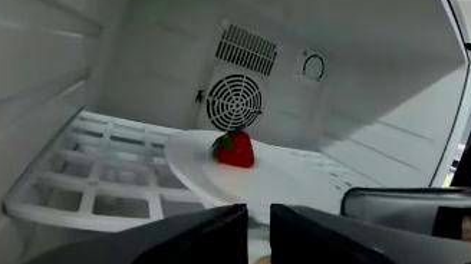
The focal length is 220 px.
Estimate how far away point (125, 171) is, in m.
0.13
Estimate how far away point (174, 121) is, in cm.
25.8
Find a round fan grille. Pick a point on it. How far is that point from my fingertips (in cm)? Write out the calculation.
Where the fingertips would meet: pixel (273, 200), depth ≈ 11.0 cm
Round fan grille: pixel (236, 98), depth ≈ 28.0 cm
Forward = object depth - fingertip depth = 28.0 - 11.0 = 17.0 cm
Right of the fingertips ≈ -3.7 cm
Down from the fingertips ≈ -5.7 cm
Total distance = sqrt(forward^2 + right^2 + down^2) = sqrt(17.0^2 + (-3.7)^2 + (-5.7)^2) = 18.3 cm
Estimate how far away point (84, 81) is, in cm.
16.6
